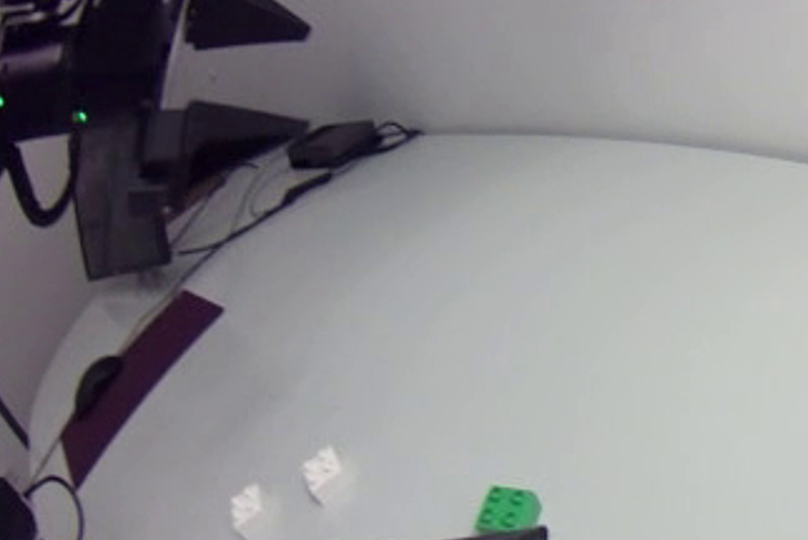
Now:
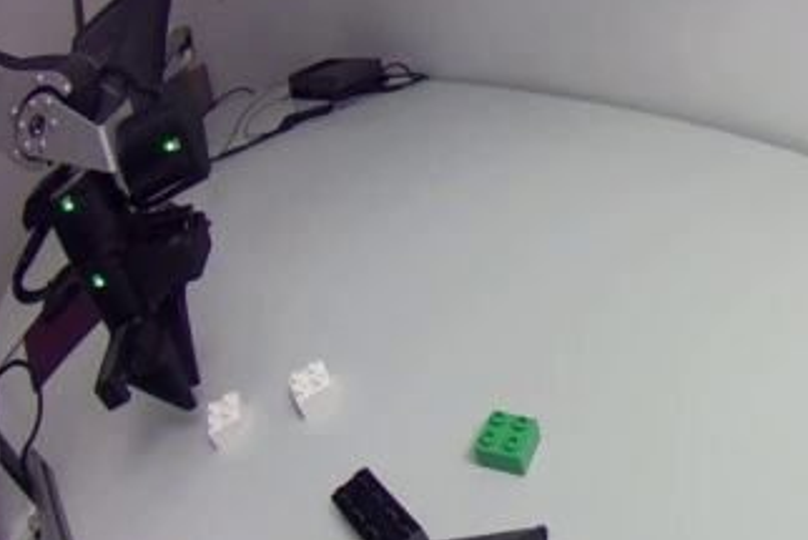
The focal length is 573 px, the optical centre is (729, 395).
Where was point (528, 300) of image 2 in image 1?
[525, 361]
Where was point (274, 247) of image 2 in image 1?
[284, 329]
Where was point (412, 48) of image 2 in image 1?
[402, 105]
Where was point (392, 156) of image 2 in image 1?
[390, 221]
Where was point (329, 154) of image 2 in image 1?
[331, 225]
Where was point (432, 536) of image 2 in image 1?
out of view
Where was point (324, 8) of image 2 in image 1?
[312, 76]
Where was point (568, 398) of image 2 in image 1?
[567, 462]
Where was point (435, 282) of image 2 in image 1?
[435, 352]
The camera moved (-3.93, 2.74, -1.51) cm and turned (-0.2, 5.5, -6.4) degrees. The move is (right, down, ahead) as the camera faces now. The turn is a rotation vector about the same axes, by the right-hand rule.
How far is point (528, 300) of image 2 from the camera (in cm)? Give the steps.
Match in image 1: (525, 361)
Lens distortion: too large to triangulate
Depth by eye ≈ 44.2 cm
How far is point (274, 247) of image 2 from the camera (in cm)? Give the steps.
Match in image 1: (284, 329)
Lens distortion: too large to triangulate
Depth by eye ≈ 46.6 cm
